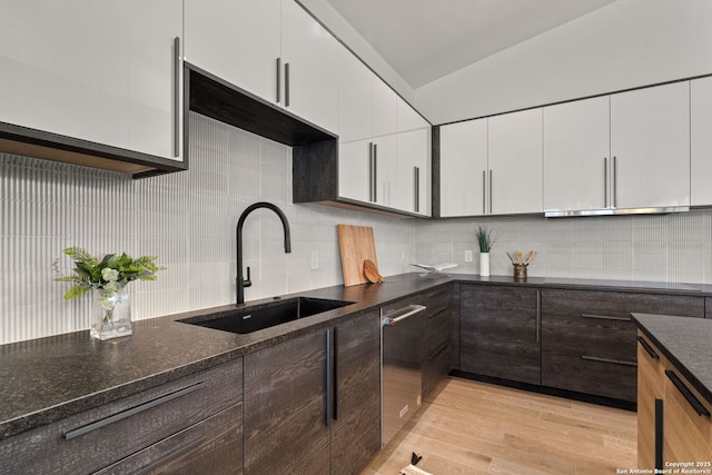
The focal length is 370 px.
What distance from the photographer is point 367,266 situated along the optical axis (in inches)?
111

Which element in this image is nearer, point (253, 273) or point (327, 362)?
point (327, 362)

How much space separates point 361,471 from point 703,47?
3731 millimetres

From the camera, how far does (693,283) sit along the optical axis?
276 centimetres

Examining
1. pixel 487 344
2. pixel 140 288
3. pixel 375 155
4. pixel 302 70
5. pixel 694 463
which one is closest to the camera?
pixel 694 463

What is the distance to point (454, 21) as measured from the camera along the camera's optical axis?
9.02 ft

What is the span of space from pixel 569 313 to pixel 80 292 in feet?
9.49

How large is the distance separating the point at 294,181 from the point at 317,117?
0.45m

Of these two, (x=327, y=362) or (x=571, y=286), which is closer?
(x=327, y=362)

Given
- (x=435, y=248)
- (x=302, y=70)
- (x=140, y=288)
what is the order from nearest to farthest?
(x=140, y=288) < (x=302, y=70) < (x=435, y=248)

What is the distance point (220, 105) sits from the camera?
1.59 m

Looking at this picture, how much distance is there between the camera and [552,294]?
2.73m

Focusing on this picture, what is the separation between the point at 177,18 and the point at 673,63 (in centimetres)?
347

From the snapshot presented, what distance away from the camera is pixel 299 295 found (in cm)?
212

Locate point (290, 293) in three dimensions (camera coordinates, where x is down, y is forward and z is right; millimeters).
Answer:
(330, 2170, -386)

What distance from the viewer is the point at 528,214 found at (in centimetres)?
308

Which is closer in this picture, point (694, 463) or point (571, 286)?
point (694, 463)

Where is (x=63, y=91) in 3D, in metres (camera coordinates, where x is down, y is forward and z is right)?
(-0.38, 0.95, -0.76)

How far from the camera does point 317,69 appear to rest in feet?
6.26

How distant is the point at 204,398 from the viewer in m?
0.98

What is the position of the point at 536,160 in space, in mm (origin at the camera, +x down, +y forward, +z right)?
(-635, 3023, 1495)

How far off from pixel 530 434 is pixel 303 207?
1956 mm

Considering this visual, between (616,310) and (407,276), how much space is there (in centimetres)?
159
